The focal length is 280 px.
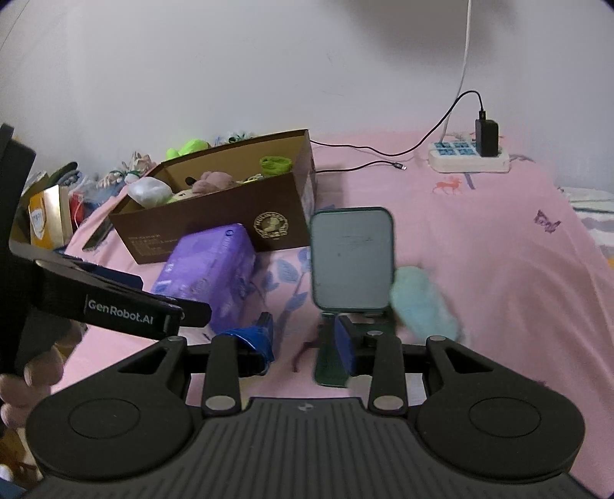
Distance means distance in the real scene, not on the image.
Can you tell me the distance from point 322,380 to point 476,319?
17.1cm

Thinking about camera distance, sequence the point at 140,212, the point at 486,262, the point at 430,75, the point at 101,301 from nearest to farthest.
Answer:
the point at 101,301 < the point at 486,262 < the point at 140,212 < the point at 430,75

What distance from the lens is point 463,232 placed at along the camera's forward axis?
362mm

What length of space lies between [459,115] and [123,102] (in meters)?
1.071

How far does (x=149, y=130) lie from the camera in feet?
2.690

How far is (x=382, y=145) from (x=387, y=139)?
1.51 inches

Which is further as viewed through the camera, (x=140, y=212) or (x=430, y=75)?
(x=430, y=75)

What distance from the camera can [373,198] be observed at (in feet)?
1.564

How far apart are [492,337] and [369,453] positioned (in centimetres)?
26.5

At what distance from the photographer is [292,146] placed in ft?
1.696

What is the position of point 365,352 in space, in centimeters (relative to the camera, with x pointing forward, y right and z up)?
(9.1, 2.0, -3.4)

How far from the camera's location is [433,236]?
370 mm

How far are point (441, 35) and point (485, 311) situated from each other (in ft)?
2.117

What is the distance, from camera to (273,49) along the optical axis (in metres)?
0.602

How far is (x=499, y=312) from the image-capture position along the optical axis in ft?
0.830

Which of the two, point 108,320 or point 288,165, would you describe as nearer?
point 108,320

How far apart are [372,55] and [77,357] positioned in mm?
861

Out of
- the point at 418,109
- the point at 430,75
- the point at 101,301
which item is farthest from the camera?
the point at 418,109

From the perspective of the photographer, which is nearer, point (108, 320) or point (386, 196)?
point (108, 320)

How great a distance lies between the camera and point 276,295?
13.61 inches

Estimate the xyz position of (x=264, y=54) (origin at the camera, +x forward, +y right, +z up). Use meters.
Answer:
(0.615, -0.111, 0.512)

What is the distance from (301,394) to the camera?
239 millimetres

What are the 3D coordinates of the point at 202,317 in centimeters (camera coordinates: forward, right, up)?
(19.1, -7.5, -4.8)
